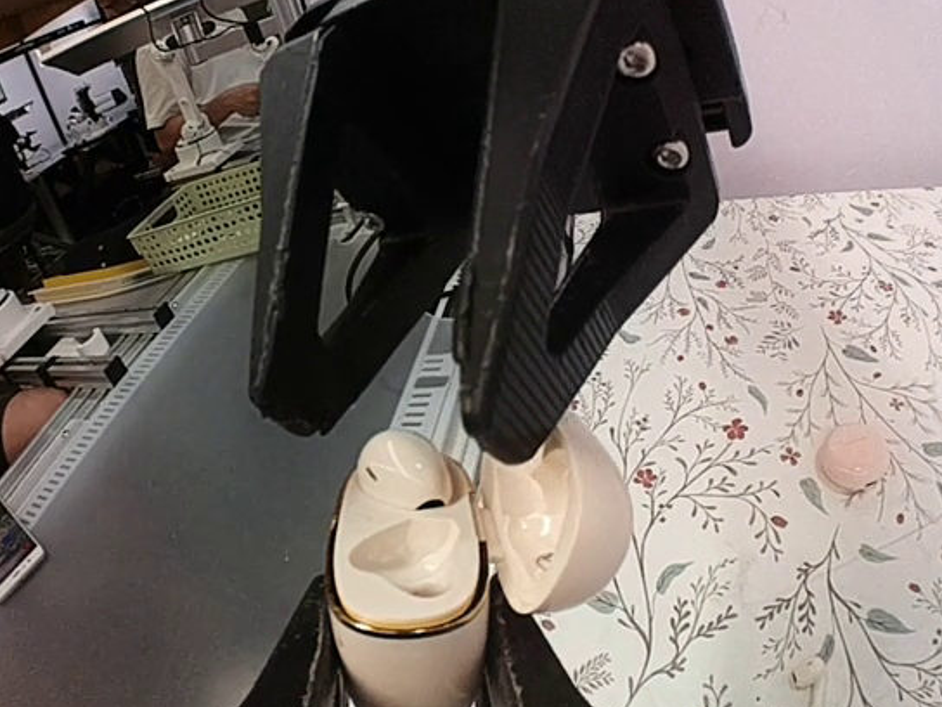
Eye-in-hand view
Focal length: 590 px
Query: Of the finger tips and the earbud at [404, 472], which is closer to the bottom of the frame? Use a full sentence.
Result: The finger tips are closer to the bottom edge than the earbud at [404, 472].
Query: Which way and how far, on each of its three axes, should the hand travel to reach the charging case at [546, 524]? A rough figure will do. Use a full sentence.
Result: The displacement from the fingertips to the charging case at [546, 524] in the end-effector frame is 19 mm right, 23 mm up and 4 mm back.
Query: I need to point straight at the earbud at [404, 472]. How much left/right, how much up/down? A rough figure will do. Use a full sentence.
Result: The gripper is lined up with the earbud at [404, 472] once it moves 1 mm left and 25 mm up.
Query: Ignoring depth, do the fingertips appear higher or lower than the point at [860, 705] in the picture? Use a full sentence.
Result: In the picture, the fingertips appear higher than the point at [860, 705].
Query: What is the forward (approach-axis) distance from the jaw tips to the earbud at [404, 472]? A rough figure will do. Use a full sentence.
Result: Along where the gripper points, the separation between its tips and the earbud at [404, 472] is 6 mm.
